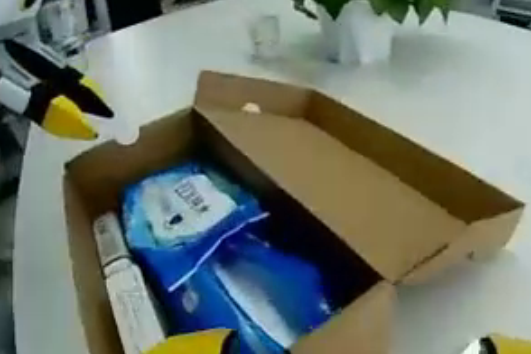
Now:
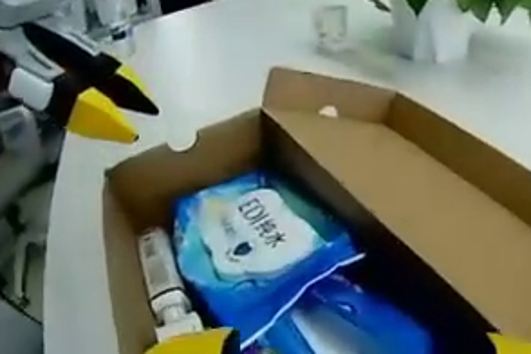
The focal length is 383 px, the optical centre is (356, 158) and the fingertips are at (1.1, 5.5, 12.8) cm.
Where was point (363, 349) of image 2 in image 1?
[265, 284]
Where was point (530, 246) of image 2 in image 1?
[416, 206]
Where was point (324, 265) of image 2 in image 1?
[236, 222]
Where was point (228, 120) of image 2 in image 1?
[165, 117]
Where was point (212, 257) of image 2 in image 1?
[152, 229]
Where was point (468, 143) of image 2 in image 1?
[371, 128]
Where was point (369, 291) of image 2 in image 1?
[275, 246]
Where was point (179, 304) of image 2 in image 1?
[126, 268]
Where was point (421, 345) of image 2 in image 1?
[312, 280]
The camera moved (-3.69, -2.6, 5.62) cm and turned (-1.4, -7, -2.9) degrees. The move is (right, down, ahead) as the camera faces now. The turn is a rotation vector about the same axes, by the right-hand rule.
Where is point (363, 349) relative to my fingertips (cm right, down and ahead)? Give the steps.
Same point in image 1: (265, 284)
Lens distortion: too large to triangulate
Depth ≈ 17.6 cm
Right of the camera ≈ 0.4 cm
Down from the camera ≈ 9.6 cm
From the fingertips = (right, down, depth) − fingertips = (0.4, 9.6, 17.6) − (1.1, 5.5, 12.8) = (-0.7, 4.1, 4.8) cm
Would closing now pinch that exact spot? no
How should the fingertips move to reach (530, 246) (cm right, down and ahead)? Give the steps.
Same point in image 1: (416, 206)
Lens distortion: too large to triangulate
Depth ≈ 25.2 cm
Right of the camera ≈ 12.6 cm
Down from the camera ≈ 6.4 cm
From the fingertips = (right, down, depth) − fingertips = (12.6, 6.4, 25.2) − (1.1, 5.5, 12.8) = (11.5, 0.9, 12.4) cm
Would closing now pinch that exact spot? no
